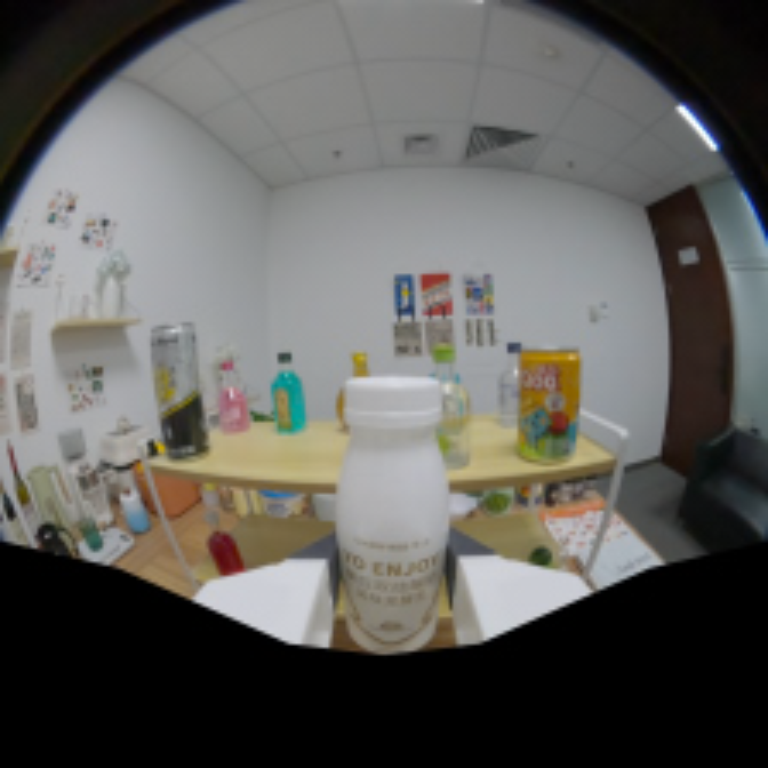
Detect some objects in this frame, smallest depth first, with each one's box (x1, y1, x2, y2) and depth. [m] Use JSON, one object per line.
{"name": "orange beverage can", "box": [518, 346, 579, 463], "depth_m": 0.201}
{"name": "clear plastic bottle", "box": [432, 343, 470, 470], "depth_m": 0.222}
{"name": "clear bottle green cap", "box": [432, 343, 456, 363], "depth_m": 0.227}
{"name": "black beverage can", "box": [151, 322, 209, 459], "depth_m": 0.238}
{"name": "red bottle", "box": [206, 511, 243, 576], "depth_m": 0.274}
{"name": "clear plastic bottle", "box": [497, 343, 521, 429], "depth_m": 0.316}
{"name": "yellow bottle", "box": [336, 353, 370, 432], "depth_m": 0.343}
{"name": "teal liquid bottle", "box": [271, 353, 305, 435], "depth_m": 0.348}
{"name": "clear plastic bottle", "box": [219, 360, 250, 435], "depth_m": 0.363}

